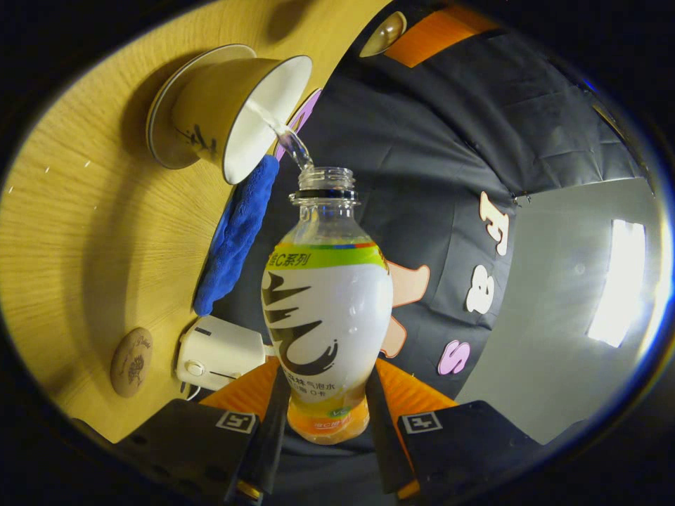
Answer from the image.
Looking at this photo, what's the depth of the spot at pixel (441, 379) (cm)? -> The spot at pixel (441, 379) sits about 84.8 cm away.
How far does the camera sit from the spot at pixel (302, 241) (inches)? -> 3.6 in.
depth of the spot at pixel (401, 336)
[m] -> Depth: 0.752 m.
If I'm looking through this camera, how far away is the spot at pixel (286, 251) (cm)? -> Approximately 9.1 cm.
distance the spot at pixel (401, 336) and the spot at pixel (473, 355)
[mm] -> Somewhere around 575 mm.
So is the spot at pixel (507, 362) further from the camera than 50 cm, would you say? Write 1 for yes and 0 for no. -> 1
